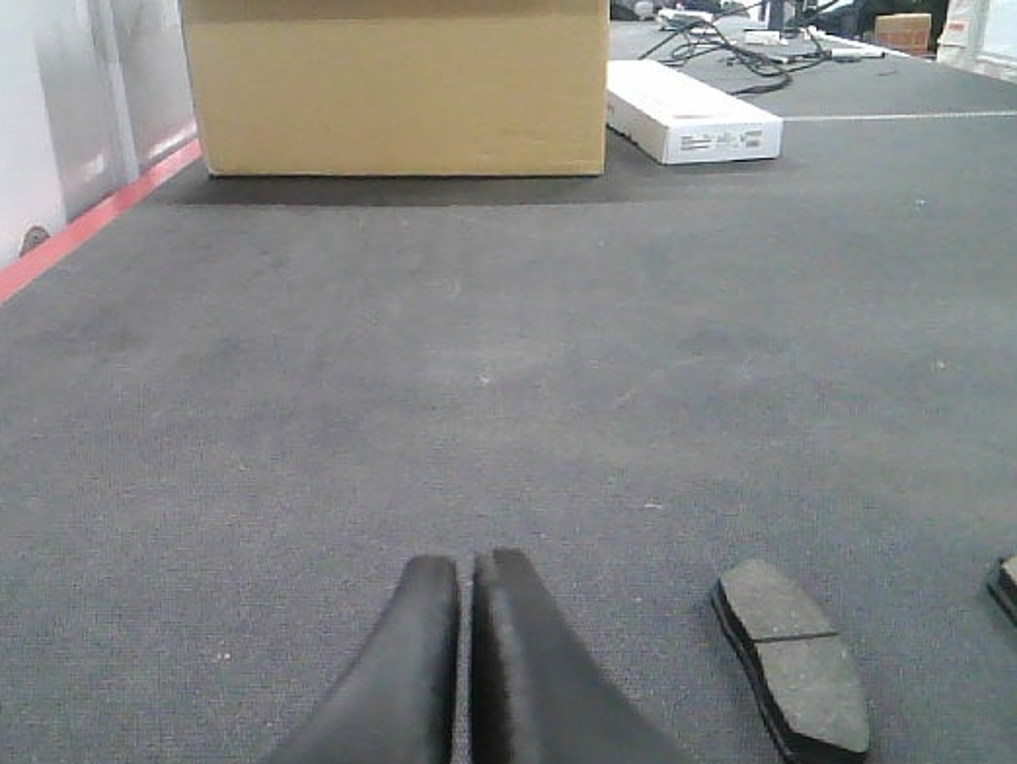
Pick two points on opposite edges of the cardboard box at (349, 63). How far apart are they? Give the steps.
Real span ~ 44.3 cm
Edges: (189, 63), (604, 63)
Span in the image = 604 - 189 = 415 px
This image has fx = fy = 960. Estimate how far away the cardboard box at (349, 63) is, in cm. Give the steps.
Depth = focal length * real span / span in the image = 960 * 44.3 / 415 = 102.5 cm
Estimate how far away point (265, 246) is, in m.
0.861
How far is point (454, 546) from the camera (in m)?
0.425
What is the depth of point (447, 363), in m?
0.609
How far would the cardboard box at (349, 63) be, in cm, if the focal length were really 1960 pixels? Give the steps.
Depth = focal length * real span / span in the image = 1960 * 44.3 / 415 = 209.2 cm
